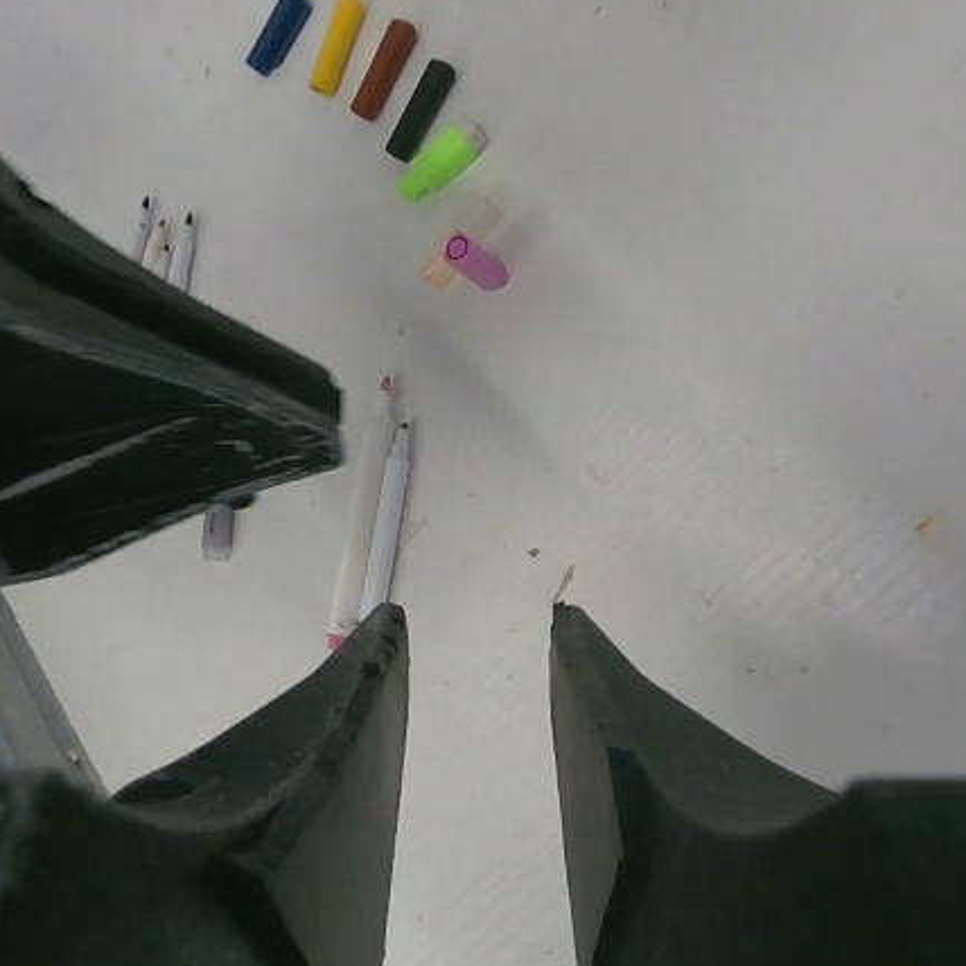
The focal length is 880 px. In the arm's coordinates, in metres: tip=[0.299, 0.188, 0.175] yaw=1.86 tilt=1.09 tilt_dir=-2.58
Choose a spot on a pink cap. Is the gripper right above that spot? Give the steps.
Pink cap: pixel (468, 253)
Where the gripper would land: (707, 632)
Gap right in the picture ≈ -0.073 m
Gap up in the picture ≈ 0.136 m
Picture right, in the arm's axes = (cos(yaw), sin(yaw)) = (cos(1.86), sin(1.86)) = (-0.285, 0.958)
Picture up, in the arm's axes = (-sin(yaw), cos(yaw)) = (-0.958, -0.285)
Move = gap right × picture right + gap up × picture up = -0.073 × (-0.285, 0.958) + 0.136 × (-0.958, -0.285) = (-0.109, -0.109) m
Target = tip + move = (0.299, 0.188) + (-0.109, -0.109) = (0.190, 0.079) m
Distance to move = √((-0.109)² + (-0.109)²) = 0.154 m
Lined up (within 0.02 m)? 0.154 ≥ 0.02, so no
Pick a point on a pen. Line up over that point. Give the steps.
Pen: pixel (398, 468)
Where the gripper would land: (707, 632)
Gap right in the picture ≈ -0.119 m
Gap up in the picture ≈ 0.066 m
Picture right, in the arm's axes = (cos(yaw), sin(yaw)) = (cos(1.86), sin(1.86)) = (-0.285, 0.958)
Picture up, in the arm's axes = (-sin(yaw), cos(yaw)) = (-0.958, -0.285)
Move = gap right × picture right + gap up × picture up = -0.119 × (-0.285, 0.958) + 0.066 × (-0.958, -0.285) = (-0.029, -0.133) m
Target = tip + move = (0.299, 0.188) + (-0.029, -0.133) = (0.270, 0.055) m
Distance to move = √((-0.029)² + (-0.133)²) = 0.136 m
Lined up already (within 0.02 m)? 0.136 ≥ 0.02, so no
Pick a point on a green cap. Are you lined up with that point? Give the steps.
Green cap: pixel (457, 145)
Where the gripper would land: (707, 632)
Gap right in the picture ≈ -0.088 m
Gap up in the picture ≈ 0.191 m
Picture right, in the arm's axes = (cos(yaw), sin(yaw)) = (cos(1.86), sin(1.86)) = (-0.285, 0.958)
Picture up, in the arm's axes = (-sin(yaw), cos(yaw)) = (-0.958, -0.285)
Move = gap right × picture right + gap up × picture up = -0.088 × (-0.285, 0.958) + 0.191 × (-0.958, -0.285) = (-0.158, -0.139) m
Target = tip + move = (0.299, 0.188) + (-0.158, -0.139) = (0.141, 0.049) m
Distance to move = √((-0.158)² + (-0.139)²) = 0.210 m
Lined up (within 0.02 m)? 0.210 ≥ 0.02, so no
